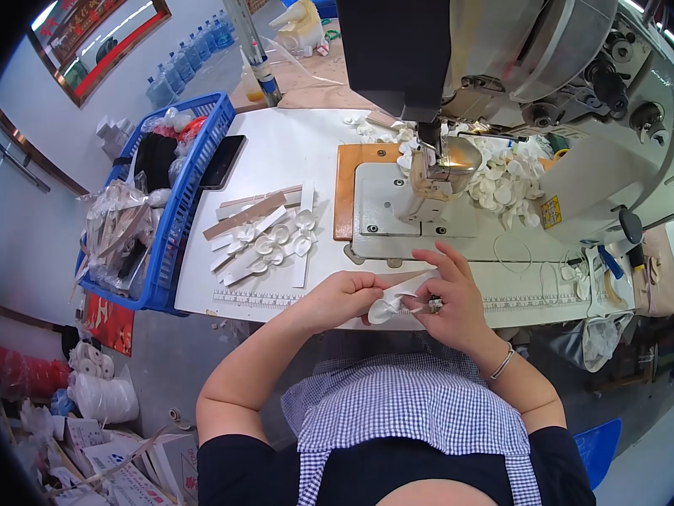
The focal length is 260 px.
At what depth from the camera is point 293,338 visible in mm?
288

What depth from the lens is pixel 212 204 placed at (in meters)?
0.505

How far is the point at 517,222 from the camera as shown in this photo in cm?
38.5

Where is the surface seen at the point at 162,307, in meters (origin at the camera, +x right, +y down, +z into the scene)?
(-0.376, 0.114, 0.456)

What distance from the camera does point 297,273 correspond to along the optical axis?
0.423 m

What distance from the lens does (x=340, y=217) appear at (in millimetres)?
438

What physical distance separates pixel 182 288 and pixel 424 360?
18.56 inches

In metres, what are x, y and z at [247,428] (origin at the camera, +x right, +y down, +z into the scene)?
(-0.108, 0.201, 0.236)

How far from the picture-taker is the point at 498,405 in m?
0.207

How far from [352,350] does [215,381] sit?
0.295 m

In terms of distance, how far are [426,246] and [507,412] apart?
28.4 centimetres

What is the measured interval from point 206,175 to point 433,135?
509mm

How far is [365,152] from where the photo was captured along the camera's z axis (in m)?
0.458

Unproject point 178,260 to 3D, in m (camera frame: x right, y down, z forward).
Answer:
(-0.353, 0.015, 0.498)

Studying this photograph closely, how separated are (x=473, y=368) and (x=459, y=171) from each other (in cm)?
26.3

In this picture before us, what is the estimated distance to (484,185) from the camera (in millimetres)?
384

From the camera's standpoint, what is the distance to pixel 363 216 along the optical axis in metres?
0.424

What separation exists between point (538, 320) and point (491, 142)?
35.0 cm
